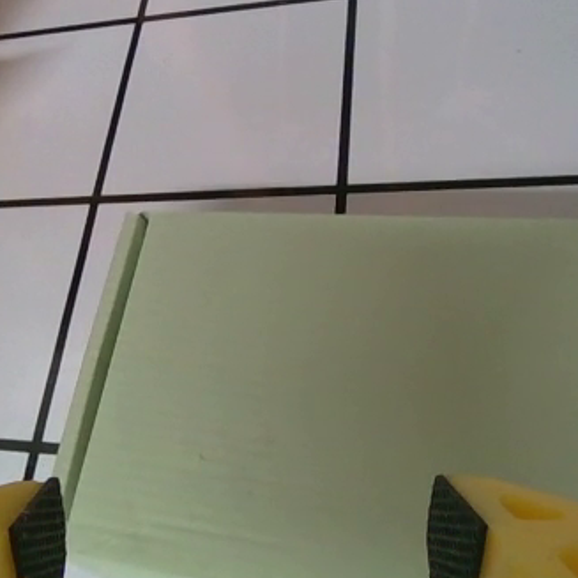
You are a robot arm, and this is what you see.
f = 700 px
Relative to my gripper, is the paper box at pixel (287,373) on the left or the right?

right

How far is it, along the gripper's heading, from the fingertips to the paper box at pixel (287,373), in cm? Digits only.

8.2

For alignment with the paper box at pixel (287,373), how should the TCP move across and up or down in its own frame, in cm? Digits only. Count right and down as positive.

1.3, 3.6

